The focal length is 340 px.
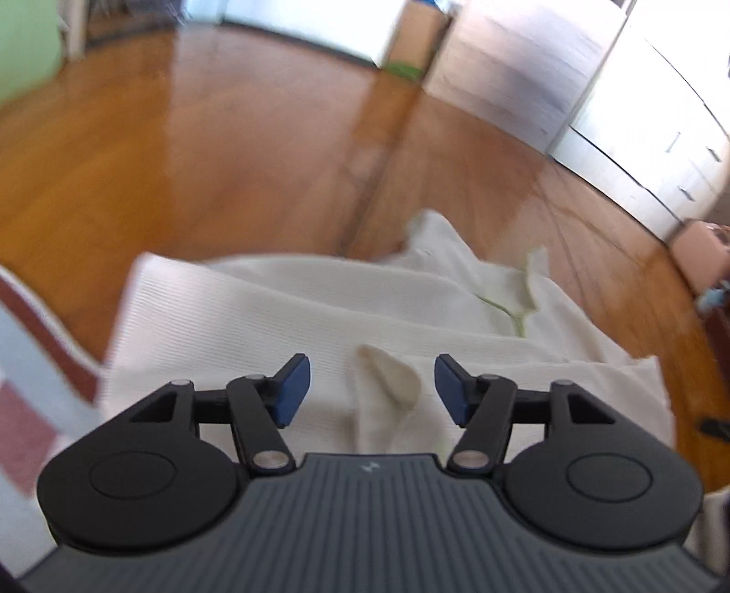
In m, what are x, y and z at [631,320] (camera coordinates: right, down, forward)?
(0.434, 0.039, 0.445)

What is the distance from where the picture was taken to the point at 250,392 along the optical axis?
0.093m

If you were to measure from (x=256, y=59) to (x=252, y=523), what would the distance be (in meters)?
0.851

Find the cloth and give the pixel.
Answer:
[387, 396]

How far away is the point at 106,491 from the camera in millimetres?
43

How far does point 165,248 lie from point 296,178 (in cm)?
16.5

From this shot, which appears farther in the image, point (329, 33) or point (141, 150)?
point (329, 33)

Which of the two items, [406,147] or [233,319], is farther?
[406,147]

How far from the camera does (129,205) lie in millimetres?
239

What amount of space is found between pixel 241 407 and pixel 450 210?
384 millimetres

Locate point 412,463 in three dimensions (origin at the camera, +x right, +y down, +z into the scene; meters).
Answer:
(0.008, 0.033, 0.061)

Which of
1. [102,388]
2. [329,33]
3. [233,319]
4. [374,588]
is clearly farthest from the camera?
[329,33]

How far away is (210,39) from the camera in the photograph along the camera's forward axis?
2.216 feet

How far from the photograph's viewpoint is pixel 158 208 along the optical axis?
0.819 ft

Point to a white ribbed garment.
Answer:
(292, 309)

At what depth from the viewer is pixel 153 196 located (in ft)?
0.841

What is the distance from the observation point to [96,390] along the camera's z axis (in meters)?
0.145

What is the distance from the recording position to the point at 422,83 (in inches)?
35.92

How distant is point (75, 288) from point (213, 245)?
11.8 centimetres
